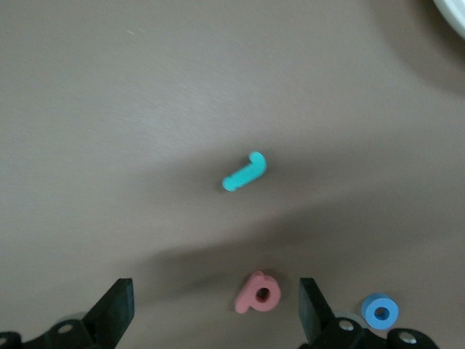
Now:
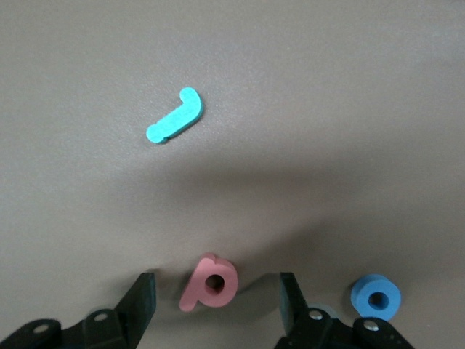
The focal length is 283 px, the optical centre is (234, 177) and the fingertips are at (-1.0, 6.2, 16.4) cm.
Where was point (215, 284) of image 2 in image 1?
[262, 295]
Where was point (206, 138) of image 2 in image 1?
[267, 188]
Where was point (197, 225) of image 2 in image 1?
[252, 250]
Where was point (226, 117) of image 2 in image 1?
[284, 174]
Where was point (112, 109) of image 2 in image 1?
[197, 163]
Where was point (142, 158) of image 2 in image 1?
[217, 200]
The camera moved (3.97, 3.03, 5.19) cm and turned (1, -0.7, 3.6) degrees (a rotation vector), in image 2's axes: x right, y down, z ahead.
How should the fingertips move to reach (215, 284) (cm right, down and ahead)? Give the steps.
Match in image 1: (262, 295)
Lens distortion: small
Without the rotation = (262, 295) rotated by (-1, 0.7, -3.6) degrees = (273, 299)
Disparity in x = 273 - 215 = 58 px
Pixels from centre = 273 - 234 = 39 px
Depth = (focal length * move right - pixels from centre * move ahead) / disparity = (283 * 3.97 - 39 * 5.19) / 58 = (1123.51 - 202.41) / 58 = 921.1 / 58 = 15.9 cm
Right of the camera = (x - centre x) * depth / focal length = (215 - 234) * 15.9 / 283 = -1.1 cm
Down from the camera = (y - centre y) * depth / focal length = (284 - 177) * 15.9 / 283 = 6.0 cm
Offset = (right, down, depth) - fingertips = (-1.1, 6.0, 15.9) - (-1.0, 6.2, 16.4) = (-0.1, -0.2, -0.5) cm
Between the fingers? yes
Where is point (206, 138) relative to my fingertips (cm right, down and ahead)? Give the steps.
Match in image 1: (267, 188)
Lens distortion: small
Without the rotation = (267, 188) rotated by (-1, 0.7, -3.6) degrees = (271, 191)
Disparity in x = 271 - 206 = 65 px
Pixels from centre = 271 - 234 = 37 px
Depth = (focal length * move right - pixels from centre * move ahead) / disparity = (283 * 3.97 - 37 * 5.19) / 65 = (1123.51 - 192.03) / 65 = 931.48 / 65 = 14.3 cm
Right of the camera = (x - centre x) * depth / focal length = (206 - 234) * 14.3 / 283 = -1.4 cm
Down from the camera = (y - centre y) * depth / focal length = (138 - 177) * 14.3 / 283 = -2.0 cm
Offset = (right, down, depth) - fingertips = (-1.4, -2.0, 14.3) - (-1.0, 6.2, 16.4) = (-0.4, -8.2, -2.1) cm
Between the fingers? no
